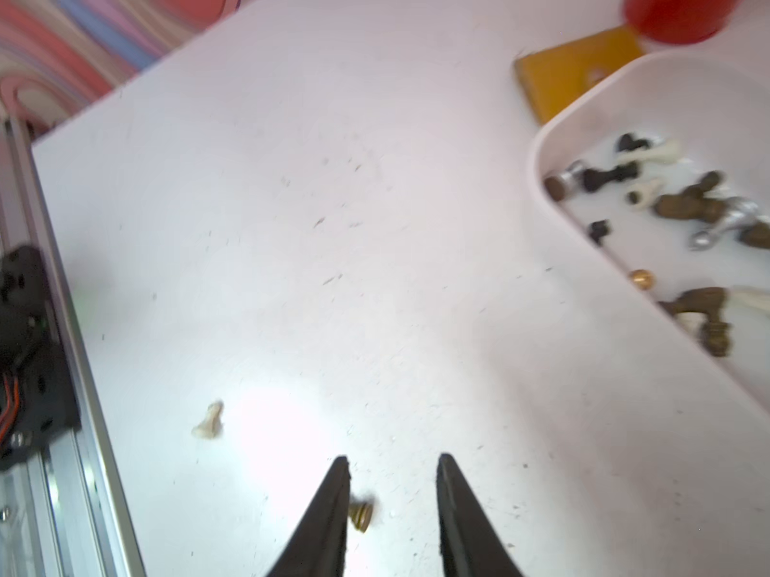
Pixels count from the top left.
Input: To point the jaws dead-on at the red cup @ column 669, row 20, how much should they move horizontally and vertically in the end effector's frame? No need to be exact. Say it as you would aloud.
Output: Right by two hundred fifty-five millimetres, up by one hundred sixty-two millimetres.
Input: To point the jaws dead-on at the small white pawn @ column 666, row 153, how much should they move horizontally and vertically in the end effector's frame? No need to be exact. Say it as you would aloud.
Output: Right by two hundred twenty-two millimetres, up by sixty-two millimetres.
Input: what depth is the red cup @ column 669, row 20 at
No need to be exact. Say it as you would aloud.
Output: Three hundred three millimetres.
Input: How far forward must the end effector still travel before its fingertips come level with the small white pawn @ column 666, row 153? No need to be exact. Say it as you would aloud.
Output: Two hundred twenty-three millimetres.
